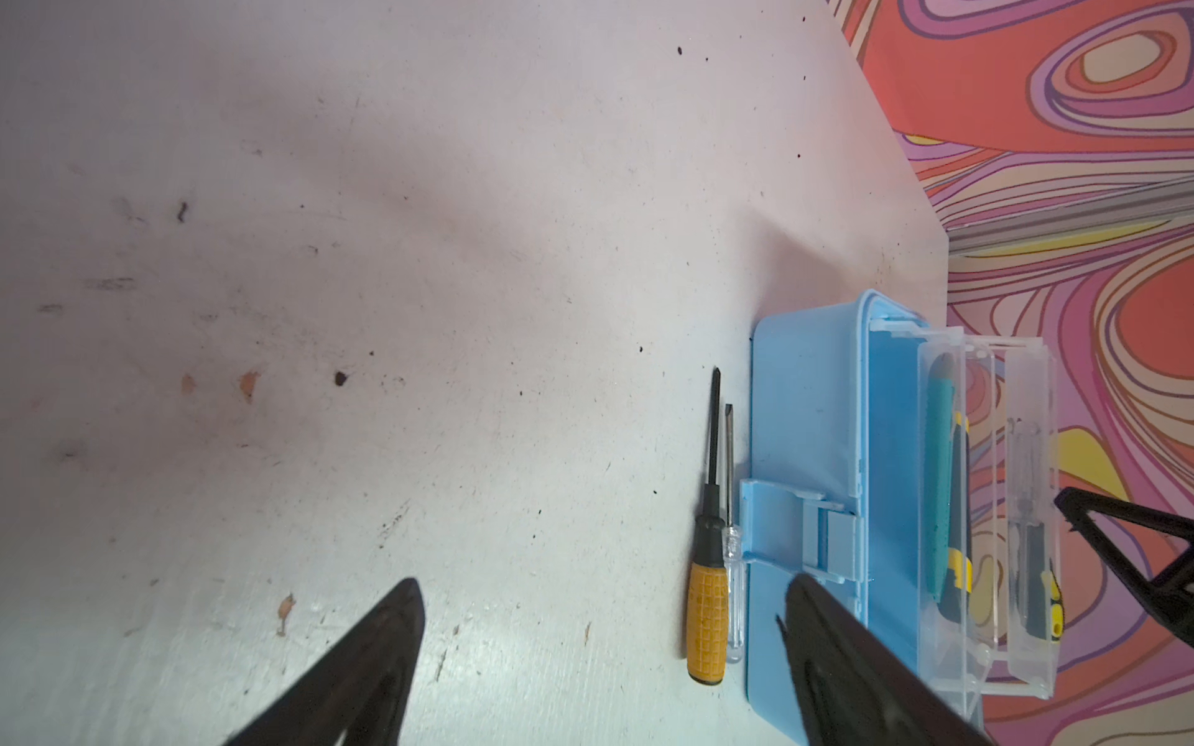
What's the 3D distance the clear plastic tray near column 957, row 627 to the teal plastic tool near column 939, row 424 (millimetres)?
134
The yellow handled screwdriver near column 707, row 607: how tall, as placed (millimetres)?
22
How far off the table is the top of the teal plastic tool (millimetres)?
90
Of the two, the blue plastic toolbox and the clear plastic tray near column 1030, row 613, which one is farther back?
clear plastic tray
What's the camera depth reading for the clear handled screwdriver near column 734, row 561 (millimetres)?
256
